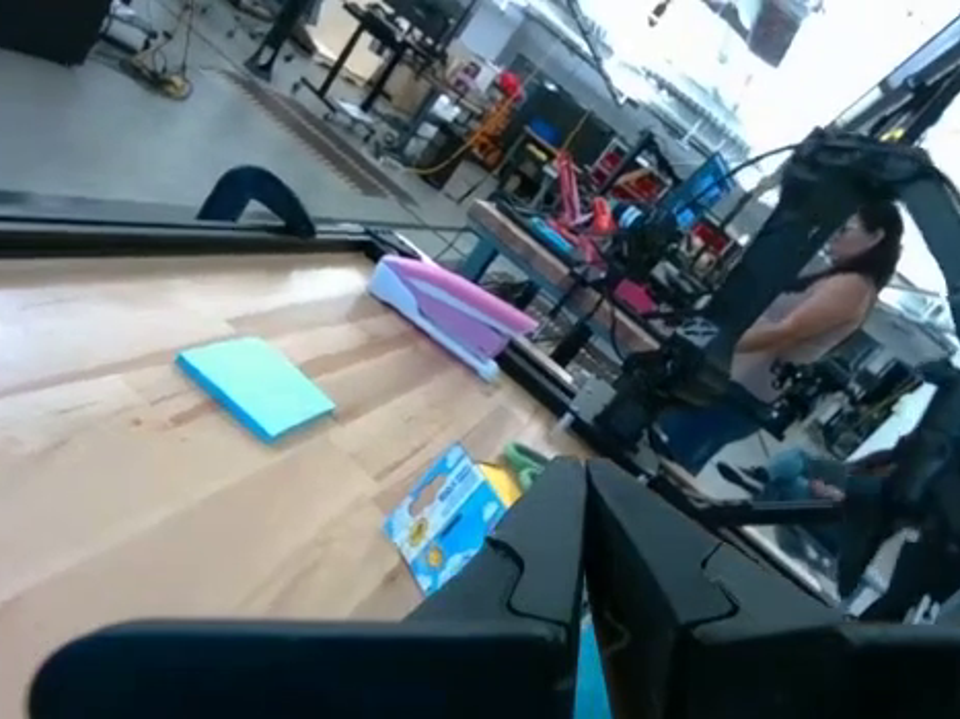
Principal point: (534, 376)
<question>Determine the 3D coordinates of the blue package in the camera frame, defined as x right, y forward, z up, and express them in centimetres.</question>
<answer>(-5.0, 38.7, -7.5)</answer>
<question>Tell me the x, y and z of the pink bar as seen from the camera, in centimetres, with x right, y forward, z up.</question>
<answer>(-8.1, 71.5, 7.2)</answer>
